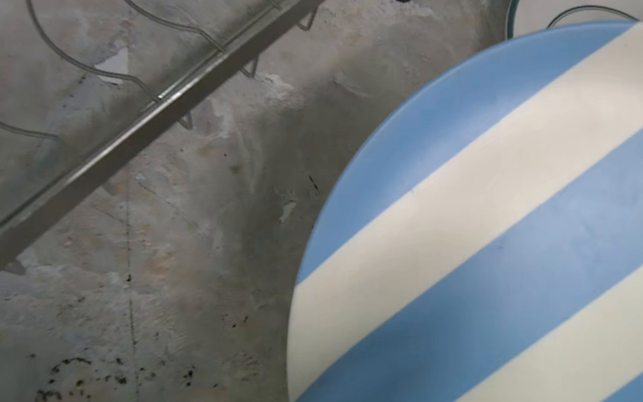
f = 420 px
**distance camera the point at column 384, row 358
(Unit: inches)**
I'd say 6 in.

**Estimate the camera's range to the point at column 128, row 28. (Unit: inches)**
9 in from the camera.

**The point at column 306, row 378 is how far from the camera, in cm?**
Roughly 14 cm from the viewpoint.

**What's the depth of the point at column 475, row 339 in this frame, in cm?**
Estimated at 14 cm.

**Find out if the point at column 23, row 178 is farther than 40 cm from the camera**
no

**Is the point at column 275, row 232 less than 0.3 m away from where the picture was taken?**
yes

